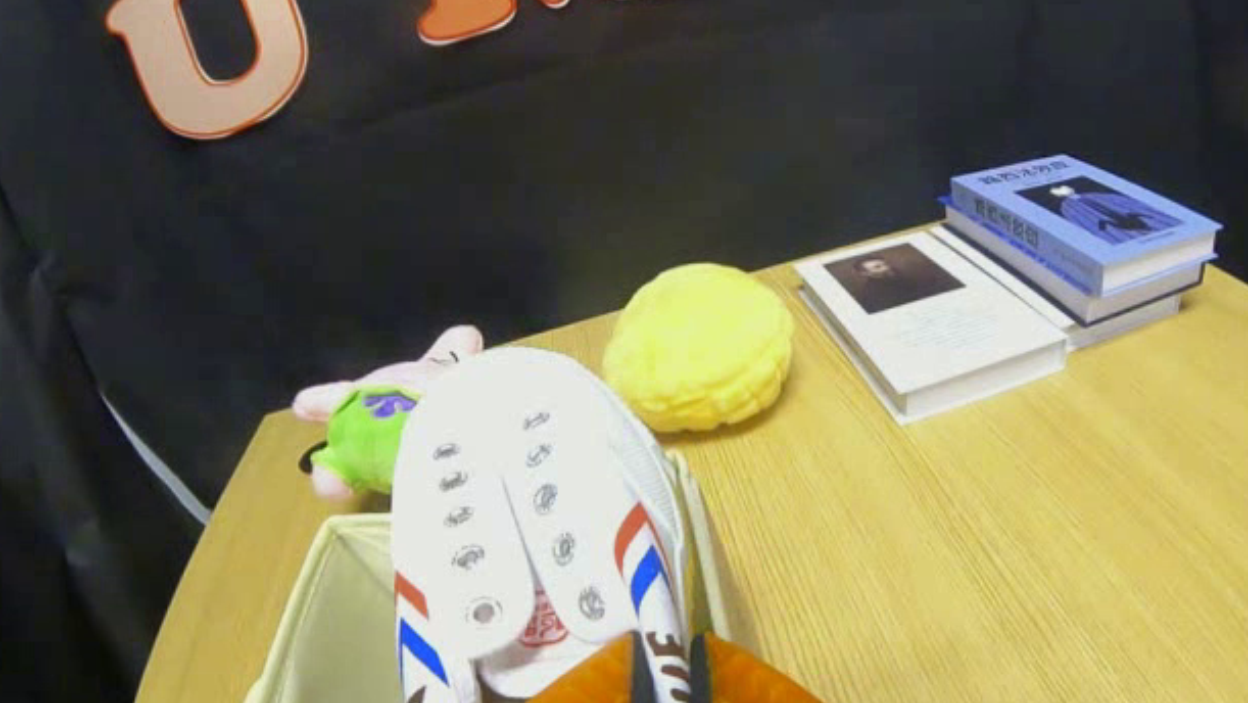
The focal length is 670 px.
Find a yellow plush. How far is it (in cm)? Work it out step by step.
Pixel: (697, 358)
Endpoints: (607, 347), (789, 347)
Span in the image = 789 − 607 = 182 px
Actual span ≈ 14.4 cm
Depth = focal length × actual span / span in the image = 670 × 14.4 / 182 = 53.0 cm
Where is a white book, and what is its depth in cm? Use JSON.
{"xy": [942, 334], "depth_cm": 53.6}
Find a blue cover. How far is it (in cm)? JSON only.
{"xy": [1095, 225], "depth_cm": 50.5}
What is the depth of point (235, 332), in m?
0.821
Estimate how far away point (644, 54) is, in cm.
69.9
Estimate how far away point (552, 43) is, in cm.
67.7
